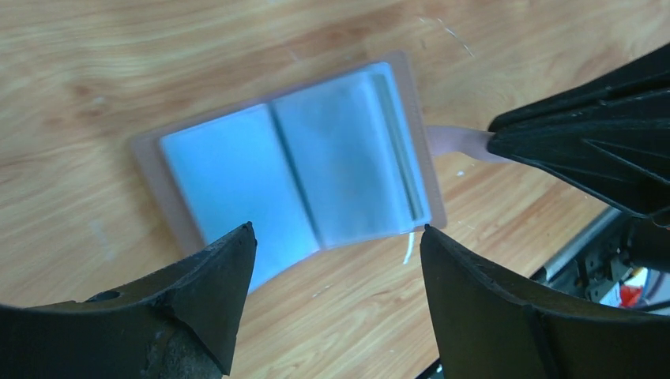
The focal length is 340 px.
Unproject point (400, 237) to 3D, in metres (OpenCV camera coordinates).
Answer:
(0.044, 0.033, 0.256)

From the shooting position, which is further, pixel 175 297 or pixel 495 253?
pixel 495 253

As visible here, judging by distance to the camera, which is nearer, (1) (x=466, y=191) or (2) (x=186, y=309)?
(2) (x=186, y=309)

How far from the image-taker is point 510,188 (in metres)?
0.308

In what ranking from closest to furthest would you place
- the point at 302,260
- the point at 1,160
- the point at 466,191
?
the point at 1,160 → the point at 302,260 → the point at 466,191

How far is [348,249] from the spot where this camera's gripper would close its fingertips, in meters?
0.090

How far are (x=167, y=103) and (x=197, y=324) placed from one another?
13.0cm

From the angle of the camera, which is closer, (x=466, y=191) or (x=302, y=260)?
(x=302, y=260)

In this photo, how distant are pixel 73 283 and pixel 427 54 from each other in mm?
256

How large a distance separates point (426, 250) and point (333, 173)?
7.6 cm

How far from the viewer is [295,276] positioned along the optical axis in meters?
0.221

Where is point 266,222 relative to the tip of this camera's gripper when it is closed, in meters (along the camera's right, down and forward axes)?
(-0.041, -0.001, 0.046)

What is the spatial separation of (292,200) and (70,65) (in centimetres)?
12.4

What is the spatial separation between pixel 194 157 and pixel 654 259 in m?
0.480

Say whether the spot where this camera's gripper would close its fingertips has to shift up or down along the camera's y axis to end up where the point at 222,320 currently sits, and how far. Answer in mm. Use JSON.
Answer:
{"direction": "down", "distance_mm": 22}

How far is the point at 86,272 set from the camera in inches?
6.61

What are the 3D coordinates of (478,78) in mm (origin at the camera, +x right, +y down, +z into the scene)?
(111, -92, 274)

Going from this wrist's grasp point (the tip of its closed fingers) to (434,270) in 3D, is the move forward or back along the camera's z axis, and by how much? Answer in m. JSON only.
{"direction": "back", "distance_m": 0.023}

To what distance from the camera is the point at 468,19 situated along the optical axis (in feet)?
0.863

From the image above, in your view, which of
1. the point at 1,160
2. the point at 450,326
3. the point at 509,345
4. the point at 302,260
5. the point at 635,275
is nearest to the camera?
the point at 509,345

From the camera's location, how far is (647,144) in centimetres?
13.6

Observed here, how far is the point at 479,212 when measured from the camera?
0.293 m

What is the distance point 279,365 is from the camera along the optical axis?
222 mm

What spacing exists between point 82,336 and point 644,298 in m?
0.606

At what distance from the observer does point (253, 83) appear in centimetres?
19.5

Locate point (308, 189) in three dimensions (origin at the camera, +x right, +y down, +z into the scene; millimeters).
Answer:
(-19, -2, 199)

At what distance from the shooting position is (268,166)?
192mm
